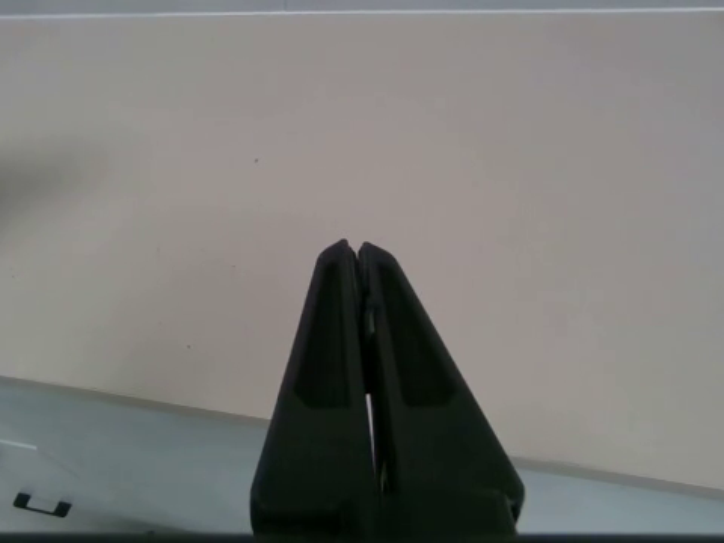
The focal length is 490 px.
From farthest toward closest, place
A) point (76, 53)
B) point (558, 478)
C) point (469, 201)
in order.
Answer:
point (76, 53)
point (469, 201)
point (558, 478)

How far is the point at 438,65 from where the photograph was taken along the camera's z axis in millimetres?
545

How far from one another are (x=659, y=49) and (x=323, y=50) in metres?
0.359

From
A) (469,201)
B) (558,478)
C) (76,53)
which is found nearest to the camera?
(558,478)

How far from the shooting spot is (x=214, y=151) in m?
0.470

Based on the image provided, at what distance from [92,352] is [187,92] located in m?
0.315

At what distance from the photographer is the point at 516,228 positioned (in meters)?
0.400

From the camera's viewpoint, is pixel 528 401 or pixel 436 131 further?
pixel 436 131

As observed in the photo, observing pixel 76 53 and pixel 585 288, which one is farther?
pixel 76 53

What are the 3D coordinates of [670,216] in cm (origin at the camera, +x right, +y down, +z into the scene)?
(23.8, -4.3, 40.1)

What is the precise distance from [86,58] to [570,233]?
0.584 meters

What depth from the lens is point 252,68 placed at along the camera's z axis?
1.811ft

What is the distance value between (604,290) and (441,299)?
4.49 inches

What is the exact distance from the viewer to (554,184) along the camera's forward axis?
427 millimetres

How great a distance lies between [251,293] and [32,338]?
6.67 inches

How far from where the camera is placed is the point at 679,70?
1.700 ft

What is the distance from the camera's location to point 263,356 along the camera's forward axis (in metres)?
0.339

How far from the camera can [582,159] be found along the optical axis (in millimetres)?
445

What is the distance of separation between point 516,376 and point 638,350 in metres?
0.082

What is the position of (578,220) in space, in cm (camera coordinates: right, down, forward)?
(16.9, -4.0, 40.3)

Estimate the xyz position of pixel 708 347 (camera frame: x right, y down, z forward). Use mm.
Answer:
(221, 49, 333)

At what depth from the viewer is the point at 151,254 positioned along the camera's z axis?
398mm

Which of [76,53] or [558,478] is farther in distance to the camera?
[76,53]
